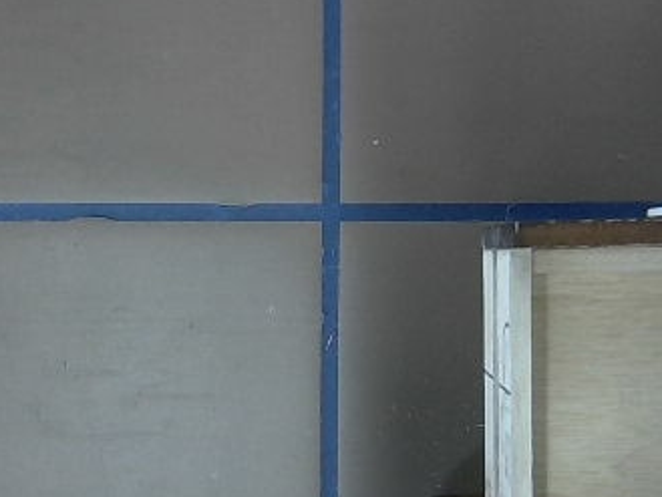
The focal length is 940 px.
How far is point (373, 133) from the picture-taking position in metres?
0.52

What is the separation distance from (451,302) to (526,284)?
16.8 cm

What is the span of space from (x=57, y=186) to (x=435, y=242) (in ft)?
0.69

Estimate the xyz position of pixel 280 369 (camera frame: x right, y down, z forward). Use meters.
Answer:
(-0.029, 0.069, 0.530)

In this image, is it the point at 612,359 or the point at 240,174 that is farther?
the point at 240,174

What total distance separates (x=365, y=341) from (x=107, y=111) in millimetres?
190

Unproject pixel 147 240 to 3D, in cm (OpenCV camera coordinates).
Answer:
(-10.2, -0.4, 52.4)

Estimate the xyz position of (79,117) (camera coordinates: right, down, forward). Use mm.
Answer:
(-137, -71, 518)

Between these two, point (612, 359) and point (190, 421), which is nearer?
point (612, 359)

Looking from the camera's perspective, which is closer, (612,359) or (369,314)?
(612,359)

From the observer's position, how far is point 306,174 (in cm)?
52.1

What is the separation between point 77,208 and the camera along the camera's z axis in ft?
1.71

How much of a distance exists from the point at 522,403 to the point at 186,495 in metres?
0.24

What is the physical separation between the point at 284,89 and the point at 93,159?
11.2cm

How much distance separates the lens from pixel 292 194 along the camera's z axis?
0.52 metres

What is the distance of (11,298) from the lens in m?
0.53

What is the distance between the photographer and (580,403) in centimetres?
40.6

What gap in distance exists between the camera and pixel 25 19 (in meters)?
0.51

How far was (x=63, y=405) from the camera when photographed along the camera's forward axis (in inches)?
20.95

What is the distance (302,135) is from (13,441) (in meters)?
0.24

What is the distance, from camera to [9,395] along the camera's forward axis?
531mm
